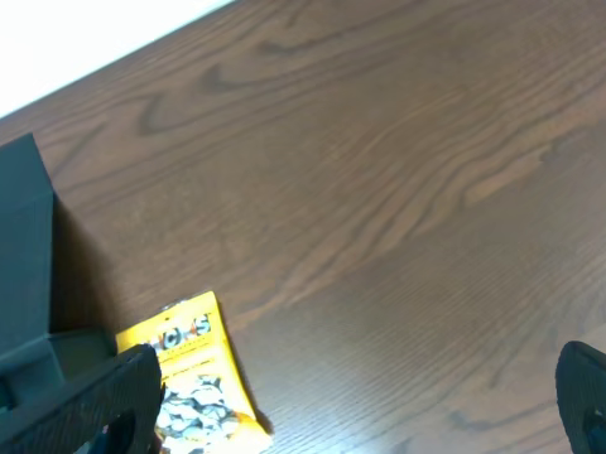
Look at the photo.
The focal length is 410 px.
* **in-plane offset from the gripper axis to the yellow snack pack at 206,420 (centimeters):** left by 14.7, down by 27.6
* **forward distance from the jaw tips along the gripper's pointing direction to the yellow snack pack at 206,420 (centimeters):** 21.6
